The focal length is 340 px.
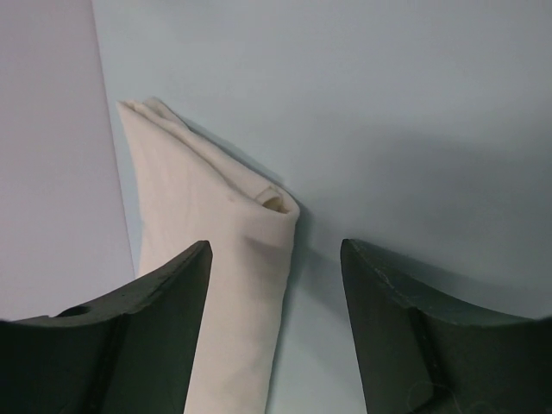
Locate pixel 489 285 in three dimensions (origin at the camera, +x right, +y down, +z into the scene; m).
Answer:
(0.068, 0.025, 0.107)

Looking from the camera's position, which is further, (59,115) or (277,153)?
(59,115)

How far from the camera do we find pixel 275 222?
0.512 ft

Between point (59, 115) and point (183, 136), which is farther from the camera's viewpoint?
point (59, 115)

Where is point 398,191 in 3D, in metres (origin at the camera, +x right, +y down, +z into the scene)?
(0.046, -0.006, 0.127)

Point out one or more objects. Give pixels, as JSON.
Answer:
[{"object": "shirt", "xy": [216, 259]}]

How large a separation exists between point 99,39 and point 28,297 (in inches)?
15.07

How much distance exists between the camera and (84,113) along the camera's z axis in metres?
0.467

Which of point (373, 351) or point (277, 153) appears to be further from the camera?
point (277, 153)

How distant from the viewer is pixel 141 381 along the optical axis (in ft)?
0.247

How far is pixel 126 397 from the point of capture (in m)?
0.072

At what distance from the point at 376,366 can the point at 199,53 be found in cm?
22.5

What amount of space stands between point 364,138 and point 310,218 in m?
0.052

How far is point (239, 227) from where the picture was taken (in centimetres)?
17.1

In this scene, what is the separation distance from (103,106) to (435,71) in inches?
19.34

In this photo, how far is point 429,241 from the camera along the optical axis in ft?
0.396

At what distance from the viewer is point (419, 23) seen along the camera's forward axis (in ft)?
0.360

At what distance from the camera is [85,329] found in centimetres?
5.4
